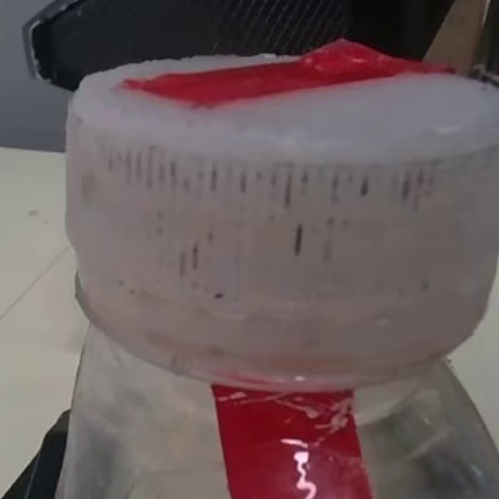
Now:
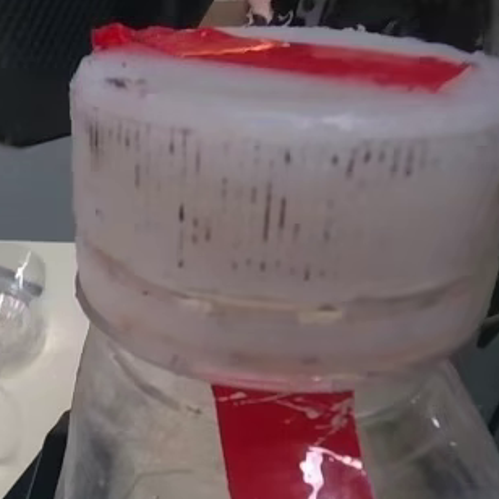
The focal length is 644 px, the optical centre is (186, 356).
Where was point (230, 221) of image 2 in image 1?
moved
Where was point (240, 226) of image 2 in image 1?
moved
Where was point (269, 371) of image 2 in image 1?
moved
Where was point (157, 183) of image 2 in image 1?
moved
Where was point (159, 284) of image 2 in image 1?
moved
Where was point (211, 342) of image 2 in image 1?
moved
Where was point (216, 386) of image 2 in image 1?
moved
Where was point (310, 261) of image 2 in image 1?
moved
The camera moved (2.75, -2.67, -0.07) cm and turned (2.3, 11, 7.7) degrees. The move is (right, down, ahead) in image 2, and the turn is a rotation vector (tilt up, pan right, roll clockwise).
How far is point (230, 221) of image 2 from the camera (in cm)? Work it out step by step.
Same point in image 1: it moved, so can't triangulate
Depth by eye ≈ 5.5 cm
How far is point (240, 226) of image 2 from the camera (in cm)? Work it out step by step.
Same point in image 1: it moved, so can't triangulate
Depth by eye ≈ 5.5 cm
